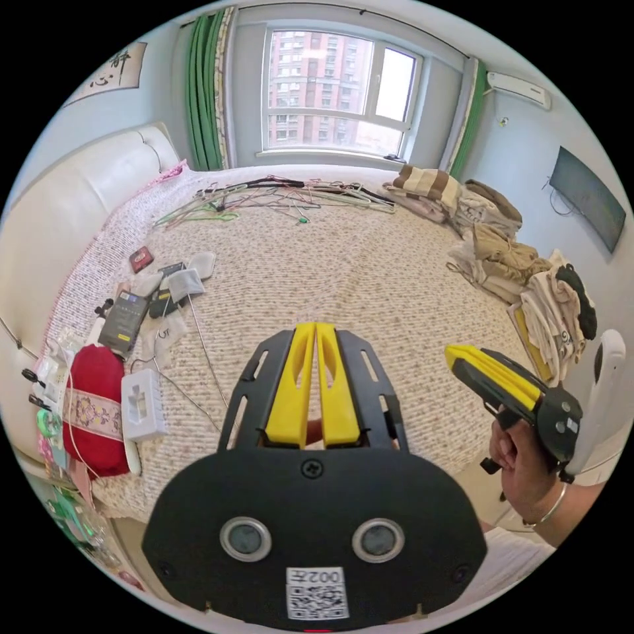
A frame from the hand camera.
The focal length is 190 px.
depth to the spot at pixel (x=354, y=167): 1180 millimeters.
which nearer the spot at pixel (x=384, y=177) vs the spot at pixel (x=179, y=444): The spot at pixel (x=179, y=444).
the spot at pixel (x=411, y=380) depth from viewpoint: 329 millimeters.
